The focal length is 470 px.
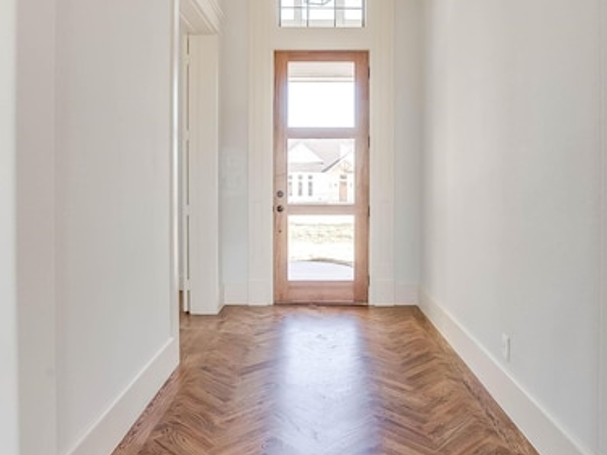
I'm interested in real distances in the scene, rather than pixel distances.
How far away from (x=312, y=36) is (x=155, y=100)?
2.23 m

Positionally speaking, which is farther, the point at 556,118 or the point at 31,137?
the point at 556,118

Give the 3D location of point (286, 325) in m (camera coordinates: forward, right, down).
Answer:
(3.84, -0.13, 0.76)

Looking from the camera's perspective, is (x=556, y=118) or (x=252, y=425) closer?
(x=556, y=118)

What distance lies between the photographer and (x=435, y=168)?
3.74m

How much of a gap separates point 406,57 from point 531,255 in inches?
109

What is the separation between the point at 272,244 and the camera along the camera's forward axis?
14.6 feet

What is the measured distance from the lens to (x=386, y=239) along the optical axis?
4.37 m

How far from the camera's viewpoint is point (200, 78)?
4.03 meters

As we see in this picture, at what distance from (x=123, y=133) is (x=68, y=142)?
1.61ft

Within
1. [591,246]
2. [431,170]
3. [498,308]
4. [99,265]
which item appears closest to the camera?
[591,246]

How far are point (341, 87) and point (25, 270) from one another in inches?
139

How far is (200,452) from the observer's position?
2047mm

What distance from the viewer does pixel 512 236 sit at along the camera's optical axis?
223cm

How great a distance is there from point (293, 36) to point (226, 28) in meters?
0.61

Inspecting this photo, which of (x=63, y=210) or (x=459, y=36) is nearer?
(x=63, y=210)

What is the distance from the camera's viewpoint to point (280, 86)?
434cm

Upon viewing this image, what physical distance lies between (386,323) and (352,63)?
7.75 feet

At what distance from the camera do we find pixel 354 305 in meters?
4.42

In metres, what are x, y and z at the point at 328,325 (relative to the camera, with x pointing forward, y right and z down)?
(3.84, 0.21, 0.77)

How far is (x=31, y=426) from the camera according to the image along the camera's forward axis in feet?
4.49

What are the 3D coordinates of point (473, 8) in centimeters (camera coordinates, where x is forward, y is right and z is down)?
(268, 102, -131)

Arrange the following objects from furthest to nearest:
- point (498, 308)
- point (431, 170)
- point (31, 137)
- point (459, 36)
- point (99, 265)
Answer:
point (431, 170) > point (459, 36) > point (498, 308) > point (99, 265) > point (31, 137)
